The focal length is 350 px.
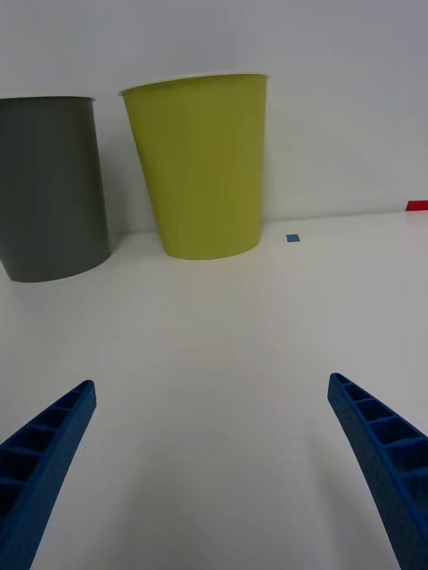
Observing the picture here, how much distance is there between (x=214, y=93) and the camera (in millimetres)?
399

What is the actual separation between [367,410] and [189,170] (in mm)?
382

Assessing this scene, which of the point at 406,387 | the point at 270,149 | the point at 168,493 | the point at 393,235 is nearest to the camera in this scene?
the point at 168,493

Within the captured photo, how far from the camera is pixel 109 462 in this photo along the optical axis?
8.20 inches

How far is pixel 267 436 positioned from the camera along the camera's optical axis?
21.5 cm

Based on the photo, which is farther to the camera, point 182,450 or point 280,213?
point 280,213

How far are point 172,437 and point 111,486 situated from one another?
4.4 centimetres

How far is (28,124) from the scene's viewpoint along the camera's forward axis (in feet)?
1.323

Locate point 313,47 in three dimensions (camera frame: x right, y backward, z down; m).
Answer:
(0.152, -0.521, -0.359)

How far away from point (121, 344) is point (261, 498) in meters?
0.191

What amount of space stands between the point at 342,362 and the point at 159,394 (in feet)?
0.467

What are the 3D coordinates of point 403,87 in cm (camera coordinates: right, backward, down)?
(29.8, -54.0, -31.0)

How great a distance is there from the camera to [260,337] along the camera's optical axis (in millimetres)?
314

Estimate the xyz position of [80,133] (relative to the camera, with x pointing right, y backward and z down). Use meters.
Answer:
(-0.174, -0.457, -0.201)

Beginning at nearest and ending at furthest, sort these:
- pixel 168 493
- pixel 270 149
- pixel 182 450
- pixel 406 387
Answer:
pixel 168 493 < pixel 182 450 < pixel 406 387 < pixel 270 149

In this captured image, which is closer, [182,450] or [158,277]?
[182,450]

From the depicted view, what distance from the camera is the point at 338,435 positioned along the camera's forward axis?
0.210 meters

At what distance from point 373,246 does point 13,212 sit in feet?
1.578

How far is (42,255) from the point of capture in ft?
1.551

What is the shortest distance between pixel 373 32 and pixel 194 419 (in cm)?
59.3

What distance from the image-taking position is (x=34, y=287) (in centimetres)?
47.5

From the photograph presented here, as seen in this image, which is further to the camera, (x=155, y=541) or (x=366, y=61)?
(x=366, y=61)

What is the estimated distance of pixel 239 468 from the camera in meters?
0.197
